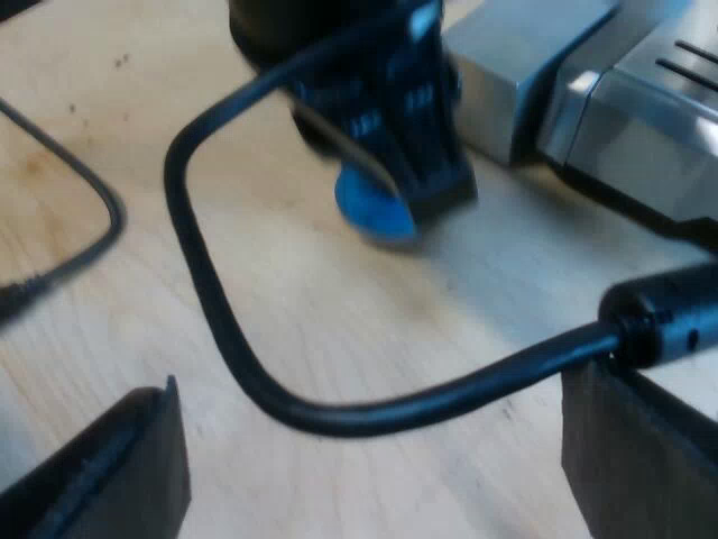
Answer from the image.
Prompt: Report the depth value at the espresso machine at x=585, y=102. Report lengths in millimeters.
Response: 294

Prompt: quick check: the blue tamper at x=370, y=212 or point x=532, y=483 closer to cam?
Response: point x=532, y=483

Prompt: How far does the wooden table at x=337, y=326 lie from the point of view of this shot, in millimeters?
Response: 297

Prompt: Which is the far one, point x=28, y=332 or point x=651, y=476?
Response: point x=28, y=332

